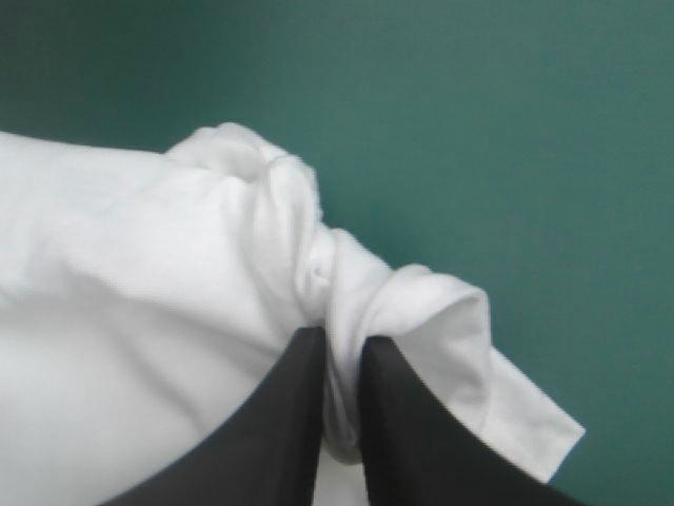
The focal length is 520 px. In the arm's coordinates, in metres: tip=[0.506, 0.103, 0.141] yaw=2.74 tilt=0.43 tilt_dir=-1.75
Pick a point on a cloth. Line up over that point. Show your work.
Cloth: pixel (162, 274)
Going straight down, the gripper lands at: (341, 365)
Gap right in the picture: about -0.052 m
Gap up in the picture: about 0.019 m
Picture right, in the arm's axes = (cos(yaw), sin(yaw)) = (cos(2.74), sin(2.74)) = (-0.920, 0.391)
Picture up, in the arm's axes = (-sin(yaw), cos(yaw)) = (-0.391, -0.920)
Move = gap right * picture right + gap up * picture up = -0.052 * (-0.920, 0.391) + 0.019 * (-0.391, -0.920) = (0.040, -0.038) m
Goal = tip + move = (0.506, 0.103) + (0.040, -0.038) = (0.546, 0.065) m
Length of the move = sqrt(0.040^2 + (-0.038)^2) = 0.055 m
Lined up to begin with (within 0.02 m)? 0.055 >= 0.02, so no
